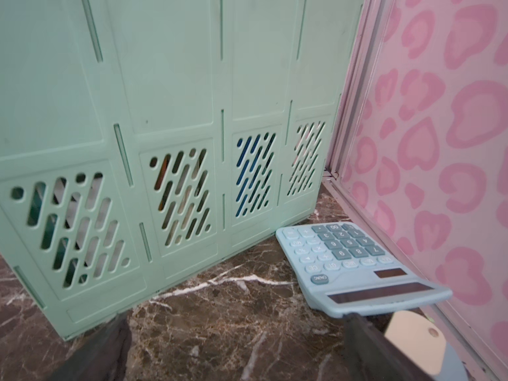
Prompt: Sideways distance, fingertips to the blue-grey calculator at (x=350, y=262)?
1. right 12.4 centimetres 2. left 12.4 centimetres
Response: 1

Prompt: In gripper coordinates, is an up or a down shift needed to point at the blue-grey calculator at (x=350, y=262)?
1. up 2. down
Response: 2

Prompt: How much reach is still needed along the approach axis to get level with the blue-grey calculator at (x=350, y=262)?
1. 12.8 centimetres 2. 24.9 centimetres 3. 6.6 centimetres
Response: 1

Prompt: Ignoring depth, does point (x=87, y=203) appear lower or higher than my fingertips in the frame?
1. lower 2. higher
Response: 2

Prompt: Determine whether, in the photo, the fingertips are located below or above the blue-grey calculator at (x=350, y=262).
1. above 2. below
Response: 2

